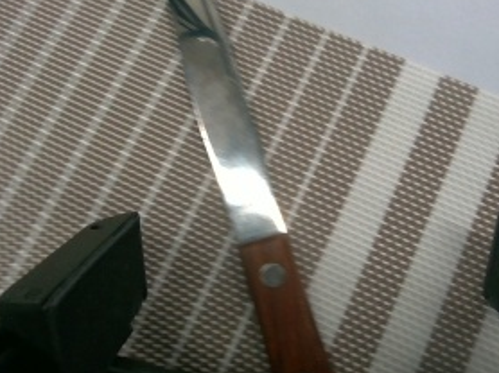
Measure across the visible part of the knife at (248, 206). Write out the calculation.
Physical size ≈ 1.3 cm
Opposite edges: (228, 213), (275, 199)
Size in the image = sqrt((275 - 228)^2 + (213 - 199)^2) = 49 px
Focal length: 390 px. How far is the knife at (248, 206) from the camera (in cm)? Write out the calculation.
Depth = focal length * physical size / size in the image = 390 * 1.3 / 49 = 10.3 cm
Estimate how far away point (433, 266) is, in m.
0.104
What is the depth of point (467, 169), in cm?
10.9
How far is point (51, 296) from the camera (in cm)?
5.7
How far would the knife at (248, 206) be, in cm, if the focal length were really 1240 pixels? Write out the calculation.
Depth = focal length * physical size / size in the image = 1240 * 1.3 / 49 = 32.9 cm
